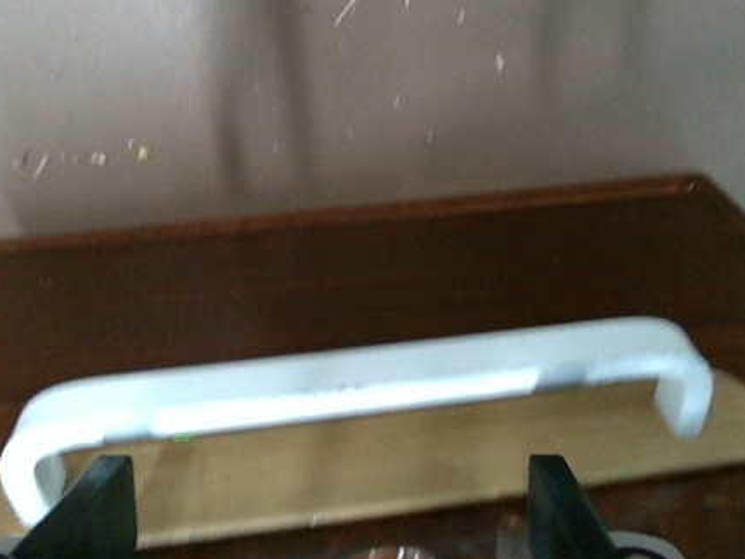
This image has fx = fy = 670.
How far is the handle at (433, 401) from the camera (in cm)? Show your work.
Actual size: about 17.9 cm
Endpoints: (0, 460), (707, 365)
Apparent size = sqrt((707 - 0)^2 + (460 - 365)^2) = 713 px
Depth = focal length * actual size / apparent size = 670 * 17.9 / 713 = 16.8 cm
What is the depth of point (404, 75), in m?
0.27
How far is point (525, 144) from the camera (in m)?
0.29
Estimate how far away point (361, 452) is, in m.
0.18
